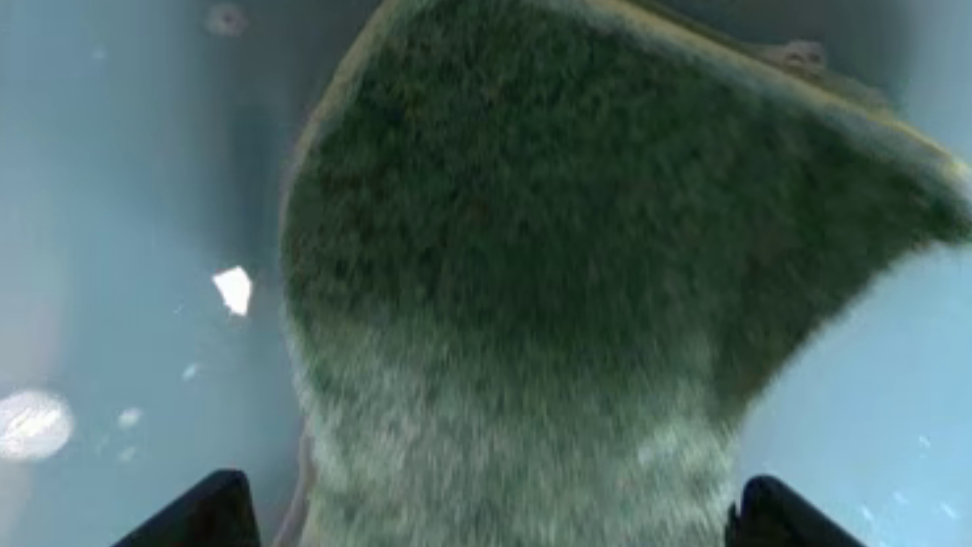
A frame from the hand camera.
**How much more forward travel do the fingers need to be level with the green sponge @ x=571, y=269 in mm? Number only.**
13

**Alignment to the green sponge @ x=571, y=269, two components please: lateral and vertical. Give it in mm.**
right: 9, up: 25

